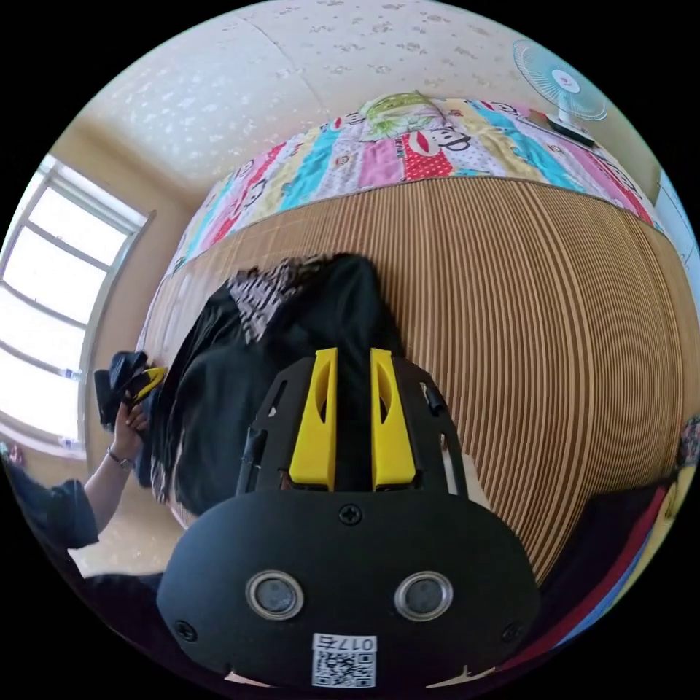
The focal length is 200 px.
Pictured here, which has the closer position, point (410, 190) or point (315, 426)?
point (315, 426)

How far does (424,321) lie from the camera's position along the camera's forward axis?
209 mm

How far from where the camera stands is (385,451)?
0.217 ft

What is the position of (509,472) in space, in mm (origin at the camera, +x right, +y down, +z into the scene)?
(150, 109, 141)

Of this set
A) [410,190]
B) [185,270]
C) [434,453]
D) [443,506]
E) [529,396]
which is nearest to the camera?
[443,506]

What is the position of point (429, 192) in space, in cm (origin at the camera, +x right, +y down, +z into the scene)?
(12.3, -25.9, 24.7)

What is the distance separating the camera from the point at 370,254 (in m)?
0.259

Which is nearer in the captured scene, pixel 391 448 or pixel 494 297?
pixel 391 448

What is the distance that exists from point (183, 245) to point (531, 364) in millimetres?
1220

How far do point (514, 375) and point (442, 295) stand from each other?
11.3cm

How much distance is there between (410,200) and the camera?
0.259 meters

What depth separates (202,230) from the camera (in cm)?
60.8

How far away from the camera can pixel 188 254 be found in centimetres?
60.1

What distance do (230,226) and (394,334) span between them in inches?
23.91

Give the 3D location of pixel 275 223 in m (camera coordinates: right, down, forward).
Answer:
(-0.163, -0.289, 0.371)

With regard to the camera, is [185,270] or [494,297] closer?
[494,297]

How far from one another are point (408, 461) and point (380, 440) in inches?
0.49

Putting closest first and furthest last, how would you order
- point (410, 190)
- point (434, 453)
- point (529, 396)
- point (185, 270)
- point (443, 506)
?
point (443, 506) → point (434, 453) → point (529, 396) → point (410, 190) → point (185, 270)

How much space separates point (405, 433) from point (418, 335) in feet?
0.505

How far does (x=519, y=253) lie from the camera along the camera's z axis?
179mm

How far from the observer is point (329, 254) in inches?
11.33

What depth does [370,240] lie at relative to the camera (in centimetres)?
26.8

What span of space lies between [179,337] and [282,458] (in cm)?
57.1
